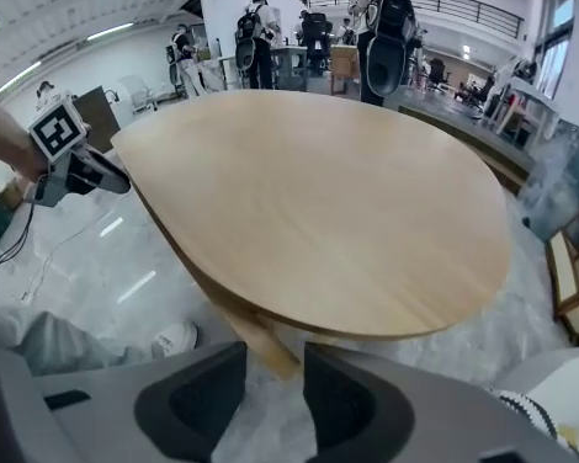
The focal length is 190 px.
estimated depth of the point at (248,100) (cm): 43.6
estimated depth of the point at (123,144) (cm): 30.7
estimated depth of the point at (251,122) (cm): 28.2
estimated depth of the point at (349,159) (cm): 18.5
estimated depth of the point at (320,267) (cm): 9.9
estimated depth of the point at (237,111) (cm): 34.9
